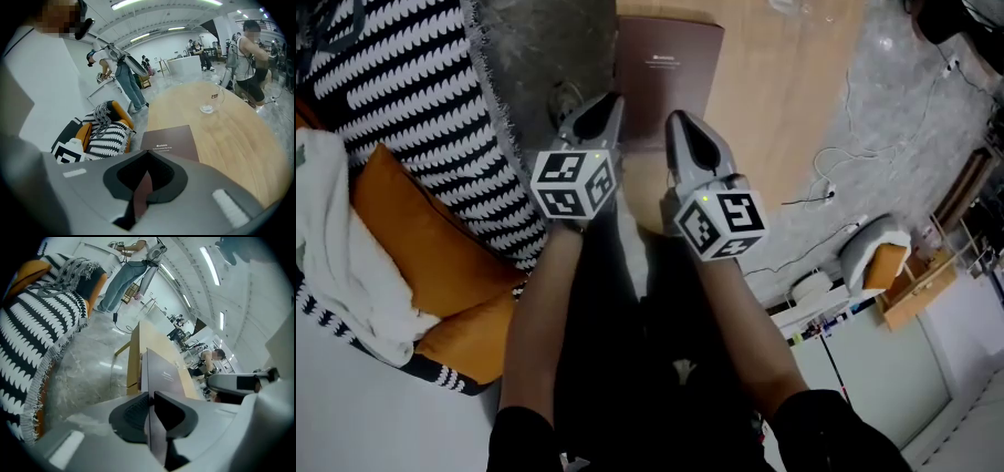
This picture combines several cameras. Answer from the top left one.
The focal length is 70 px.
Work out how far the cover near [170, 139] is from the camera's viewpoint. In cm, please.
18.9 centimeters or so.

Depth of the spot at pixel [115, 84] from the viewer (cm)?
Roughly 110.6 centimeters from the viewpoint.

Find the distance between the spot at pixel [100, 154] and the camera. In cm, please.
37.3 centimeters from the camera.

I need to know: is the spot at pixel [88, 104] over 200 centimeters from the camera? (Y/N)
N.

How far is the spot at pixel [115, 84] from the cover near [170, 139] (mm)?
That's roughly 1292 millimeters.

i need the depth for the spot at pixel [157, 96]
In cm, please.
49.2 centimeters.

